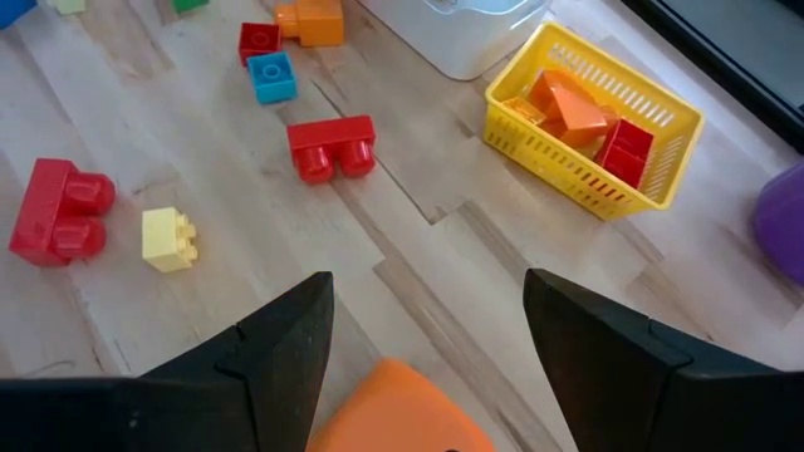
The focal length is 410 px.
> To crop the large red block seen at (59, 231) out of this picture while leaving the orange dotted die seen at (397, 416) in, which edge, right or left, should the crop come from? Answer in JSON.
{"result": "left"}
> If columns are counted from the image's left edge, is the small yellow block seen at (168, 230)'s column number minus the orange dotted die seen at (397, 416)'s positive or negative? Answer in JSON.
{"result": "negative"}
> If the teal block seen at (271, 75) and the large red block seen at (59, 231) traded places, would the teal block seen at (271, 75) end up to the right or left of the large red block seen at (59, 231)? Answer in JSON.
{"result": "left"}
